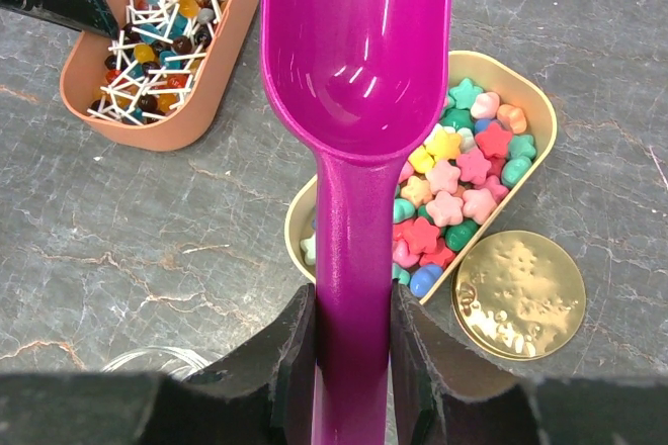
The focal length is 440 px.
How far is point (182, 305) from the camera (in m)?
0.300
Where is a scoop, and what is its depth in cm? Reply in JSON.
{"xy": [354, 66], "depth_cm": 14.9}
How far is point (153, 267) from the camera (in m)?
0.308
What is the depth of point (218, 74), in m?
0.317
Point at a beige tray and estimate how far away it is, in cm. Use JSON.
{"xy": [477, 66], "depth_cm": 29.7}
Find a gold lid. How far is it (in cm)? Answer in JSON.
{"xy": [518, 290], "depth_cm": 27.8}
